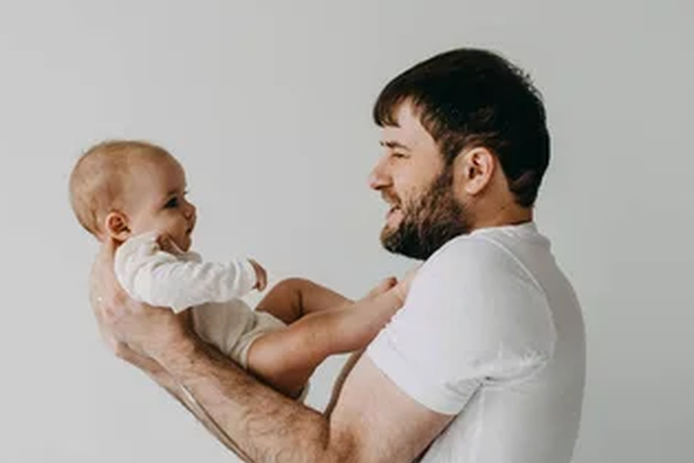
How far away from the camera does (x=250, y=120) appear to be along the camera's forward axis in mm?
2426

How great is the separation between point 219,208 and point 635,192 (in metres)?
0.80

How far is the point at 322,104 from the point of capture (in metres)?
2.43

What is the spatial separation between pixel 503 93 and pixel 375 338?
0.37m

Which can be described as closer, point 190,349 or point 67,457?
point 190,349

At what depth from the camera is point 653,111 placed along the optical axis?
244cm

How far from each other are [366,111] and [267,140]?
201 mm

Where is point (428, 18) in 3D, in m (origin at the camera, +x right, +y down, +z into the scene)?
(0.16, -0.42, 2.45)

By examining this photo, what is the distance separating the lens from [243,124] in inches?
95.5

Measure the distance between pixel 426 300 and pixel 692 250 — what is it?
1.03 m

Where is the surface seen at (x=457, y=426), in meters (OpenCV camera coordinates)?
(0.14, 0.25, 1.61)

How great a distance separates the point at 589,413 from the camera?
2440mm

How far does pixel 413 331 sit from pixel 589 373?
37.6 inches

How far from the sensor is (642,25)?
2452 mm

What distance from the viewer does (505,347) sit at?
60.9 inches

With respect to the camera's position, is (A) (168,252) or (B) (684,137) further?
(B) (684,137)

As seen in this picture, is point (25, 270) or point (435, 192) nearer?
point (435, 192)

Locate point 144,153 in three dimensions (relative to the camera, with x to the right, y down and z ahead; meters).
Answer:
(-0.30, -0.11, 1.83)

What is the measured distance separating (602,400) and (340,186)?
2.12 ft

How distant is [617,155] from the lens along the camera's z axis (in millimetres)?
2427

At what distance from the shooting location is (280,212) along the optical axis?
241 cm
